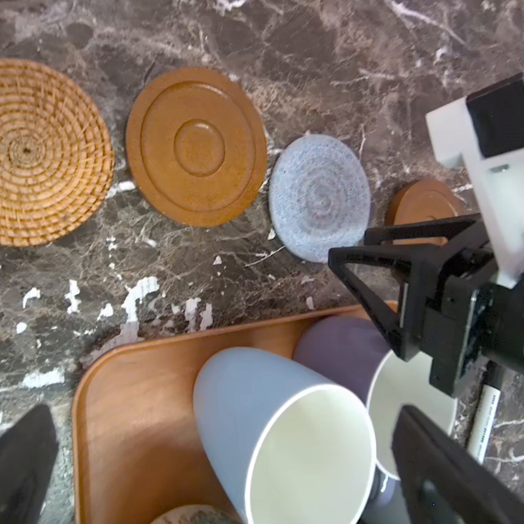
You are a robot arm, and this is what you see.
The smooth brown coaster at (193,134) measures 0.106 m across.
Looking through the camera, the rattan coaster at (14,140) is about 0.217 m away.
